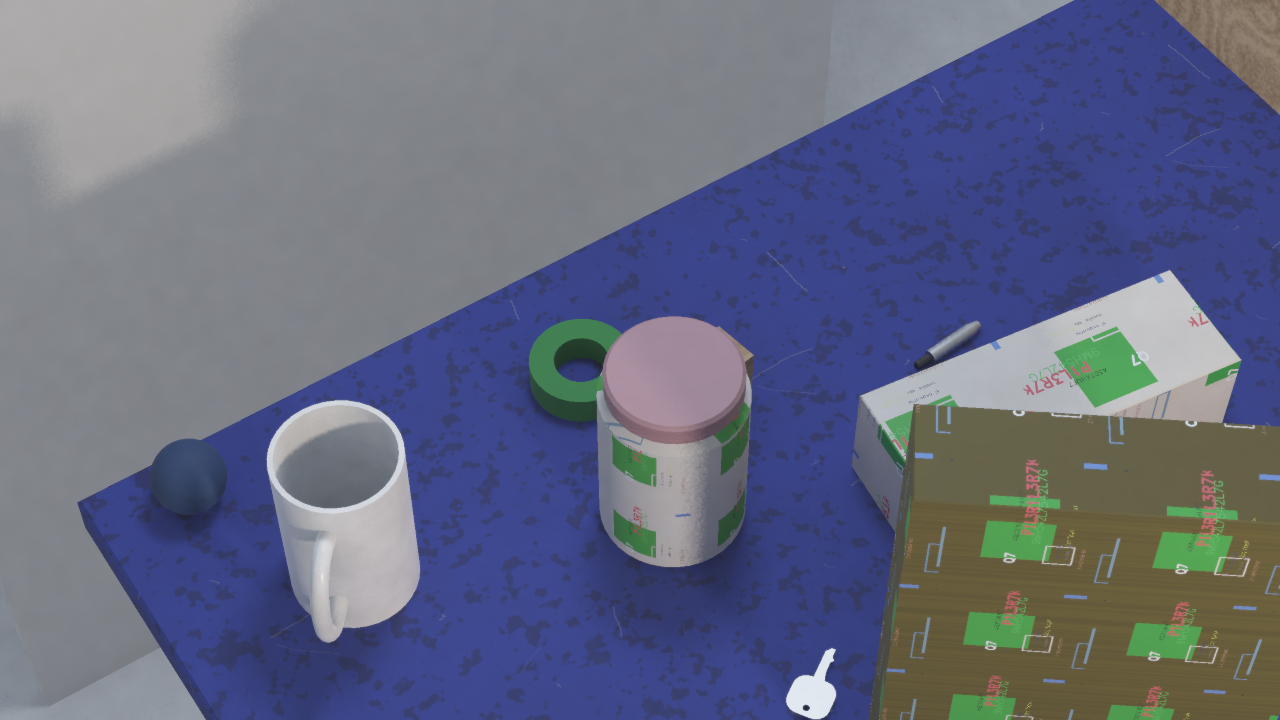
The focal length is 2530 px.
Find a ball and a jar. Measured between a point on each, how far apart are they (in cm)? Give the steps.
Ball: at (188, 476), depth ≈ 139.9 cm
Jar: at (673, 441), depth ≈ 131.1 cm
Offset across the image ≈ 26.8 cm
Depth offset = 139.9 − 131.1 = 8.8 cm
Total distance = √(offset across the image² + depth offset²) = √(26.8² + 8.8²) = 28.2 cm
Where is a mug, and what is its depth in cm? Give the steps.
Pixel: (353, 542)
Opposite edges: (281, 531), (411, 504)
Apparent span = √((411 − 281)² + (531 − 504)²) = 133 px
True span ≈ 6.9 cm
Depth = focal length × true span / apparent span = 2530 × 6.9 / 133 = 131.3 cm
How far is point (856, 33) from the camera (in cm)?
264.7
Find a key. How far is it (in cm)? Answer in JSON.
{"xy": [813, 693], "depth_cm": 135.6}
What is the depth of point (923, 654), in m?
1.185
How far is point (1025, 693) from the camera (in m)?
1.206
